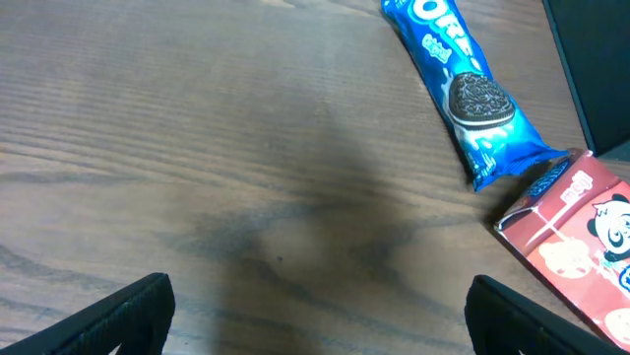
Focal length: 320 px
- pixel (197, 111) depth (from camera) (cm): 23.3
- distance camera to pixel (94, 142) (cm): 21.8
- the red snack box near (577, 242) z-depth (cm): 17.2
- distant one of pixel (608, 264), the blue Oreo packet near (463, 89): blue Oreo packet near (463, 89)
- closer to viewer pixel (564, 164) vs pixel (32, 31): pixel (564, 164)
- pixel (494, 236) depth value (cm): 20.7
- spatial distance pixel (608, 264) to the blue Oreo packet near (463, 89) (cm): 12.6
